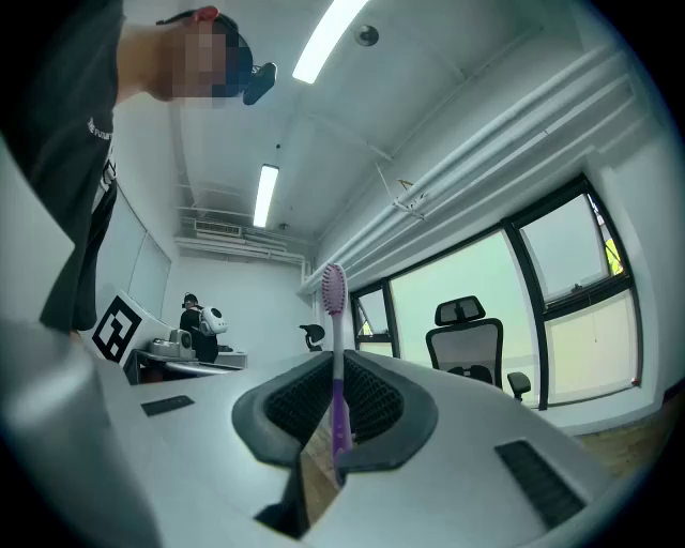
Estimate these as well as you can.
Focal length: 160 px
1. How far into the scene is the surface at 378,222, counting from the camera?
Around 4.9 feet.
2. Which object lies further away from the lens, the surface at 365,319 or the surface at 478,212?
The surface at 365,319 is further.
3. What margin of depth does the surface at 335,134 have over the surface at 420,207?
The surface at 335,134 is 1.4 feet farther back.
4. Give the 3D distance separating the surface at 420,207 and the surface at 478,212.
Looks like 1.8 feet.
5. How far does the camera sit from the surface at 395,289?
7.7 feet or so.
6. Report the depth value at the surface at 222,358.
7.8 feet, roughly.
